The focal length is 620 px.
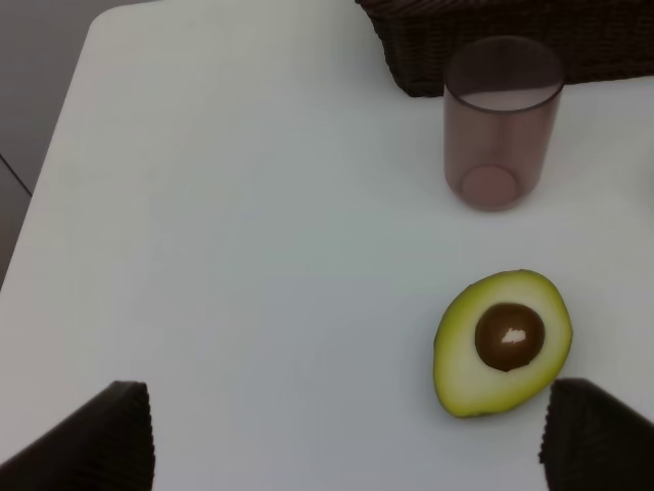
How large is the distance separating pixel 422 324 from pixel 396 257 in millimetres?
47

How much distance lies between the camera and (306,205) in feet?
1.329

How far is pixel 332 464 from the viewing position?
0.310 m

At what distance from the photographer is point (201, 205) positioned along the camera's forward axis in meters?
0.414

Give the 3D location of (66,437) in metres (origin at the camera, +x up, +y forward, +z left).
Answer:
(-0.028, 0.089, 0.037)

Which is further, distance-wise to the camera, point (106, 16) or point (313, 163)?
point (106, 16)

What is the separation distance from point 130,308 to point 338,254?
12.9cm

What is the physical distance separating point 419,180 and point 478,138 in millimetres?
79

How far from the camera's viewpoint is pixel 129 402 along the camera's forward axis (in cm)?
10.1

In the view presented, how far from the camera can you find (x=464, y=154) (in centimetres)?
34.9

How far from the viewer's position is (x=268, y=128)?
448mm

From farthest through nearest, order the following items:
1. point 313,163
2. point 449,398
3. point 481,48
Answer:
1. point 313,163
2. point 481,48
3. point 449,398

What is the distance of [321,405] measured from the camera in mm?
328

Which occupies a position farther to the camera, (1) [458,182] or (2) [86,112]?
(2) [86,112]

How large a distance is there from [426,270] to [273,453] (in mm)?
135

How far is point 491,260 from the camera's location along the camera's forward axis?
1.202 feet

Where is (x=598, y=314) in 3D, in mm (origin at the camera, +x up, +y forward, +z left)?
(-39, 339, -147)

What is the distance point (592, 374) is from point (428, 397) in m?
0.084

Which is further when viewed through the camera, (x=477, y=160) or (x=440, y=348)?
(x=477, y=160)

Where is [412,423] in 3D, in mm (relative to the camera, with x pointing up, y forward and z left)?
(-92, 317, -44)

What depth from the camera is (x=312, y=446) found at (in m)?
0.316

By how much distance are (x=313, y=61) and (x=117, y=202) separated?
0.602ft

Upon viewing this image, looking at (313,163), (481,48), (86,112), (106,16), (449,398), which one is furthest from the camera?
(106,16)
